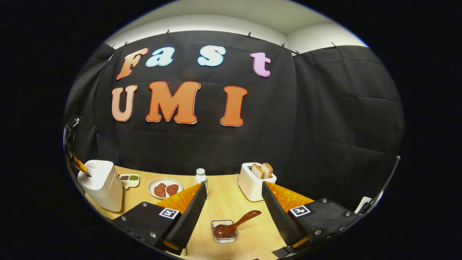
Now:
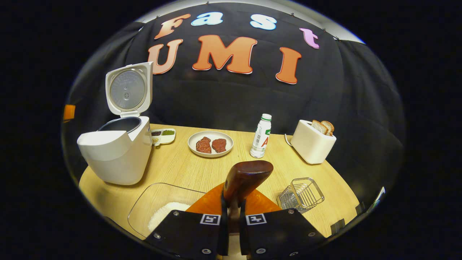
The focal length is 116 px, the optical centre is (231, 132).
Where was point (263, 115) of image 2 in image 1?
[198, 170]
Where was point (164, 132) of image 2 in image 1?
[131, 177]
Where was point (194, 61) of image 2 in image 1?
[146, 112]
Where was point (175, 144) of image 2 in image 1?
[139, 188]
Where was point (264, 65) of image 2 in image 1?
[208, 112]
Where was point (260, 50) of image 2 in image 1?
[204, 95]
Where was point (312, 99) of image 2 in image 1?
[261, 135]
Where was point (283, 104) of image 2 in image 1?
[231, 146]
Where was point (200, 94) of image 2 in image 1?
[155, 143]
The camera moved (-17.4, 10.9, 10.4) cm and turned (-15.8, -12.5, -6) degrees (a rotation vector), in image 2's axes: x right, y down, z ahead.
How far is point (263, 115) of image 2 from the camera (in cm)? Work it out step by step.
Match in image 1: (198, 170)
Lens distortion: too large to triangulate
Depth: about 41.6 cm
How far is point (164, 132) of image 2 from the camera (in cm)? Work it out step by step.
Match in image 1: (131, 177)
Lens distortion: too large to triangulate
Depth: about 57.6 cm
